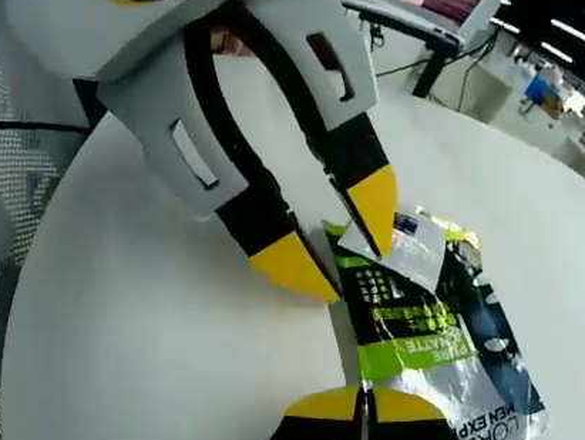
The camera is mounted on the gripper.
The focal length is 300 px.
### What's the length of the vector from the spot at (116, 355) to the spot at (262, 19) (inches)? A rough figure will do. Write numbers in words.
Five inches.

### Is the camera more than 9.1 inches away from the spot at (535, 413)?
No.

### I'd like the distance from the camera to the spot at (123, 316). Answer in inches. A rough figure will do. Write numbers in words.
Five inches.

